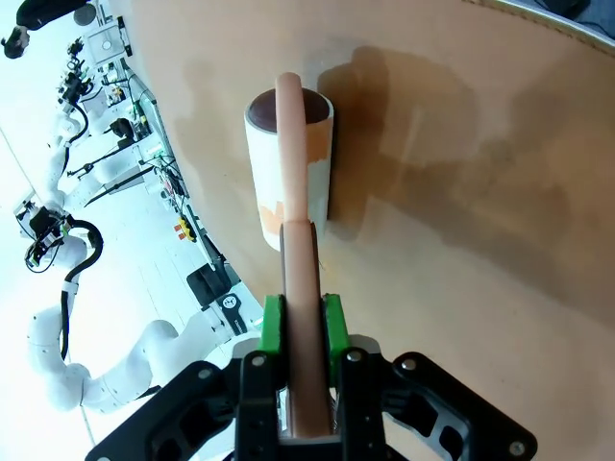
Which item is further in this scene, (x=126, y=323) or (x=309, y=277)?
(x=126, y=323)

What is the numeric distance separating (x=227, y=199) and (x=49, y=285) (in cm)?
394.2

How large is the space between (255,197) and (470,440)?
0.328 m

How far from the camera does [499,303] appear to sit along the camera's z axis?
13.8 cm

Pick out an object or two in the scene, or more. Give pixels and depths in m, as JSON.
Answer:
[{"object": "table", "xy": [462, 191], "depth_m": 0.131}, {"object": "lint roller", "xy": [288, 162], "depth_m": 0.149}]

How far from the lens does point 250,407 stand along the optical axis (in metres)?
0.092

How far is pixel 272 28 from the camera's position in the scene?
184 millimetres

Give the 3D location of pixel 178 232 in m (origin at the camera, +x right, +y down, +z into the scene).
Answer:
(-0.790, -0.030, 2.018)

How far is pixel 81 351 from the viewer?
2.785m

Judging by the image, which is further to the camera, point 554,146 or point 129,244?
point 129,244

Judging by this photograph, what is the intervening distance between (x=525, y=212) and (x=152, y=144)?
181.4 cm

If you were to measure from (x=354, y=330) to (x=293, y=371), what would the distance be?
0.620ft

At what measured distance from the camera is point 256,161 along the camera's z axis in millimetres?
176

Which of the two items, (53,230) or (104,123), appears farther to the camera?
(104,123)

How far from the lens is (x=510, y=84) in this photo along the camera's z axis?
0.090 m

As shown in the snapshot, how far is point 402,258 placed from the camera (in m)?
0.190

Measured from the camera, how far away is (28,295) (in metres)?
3.035

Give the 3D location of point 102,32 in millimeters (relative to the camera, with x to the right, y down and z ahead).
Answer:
(-1151, -1149, 1458)
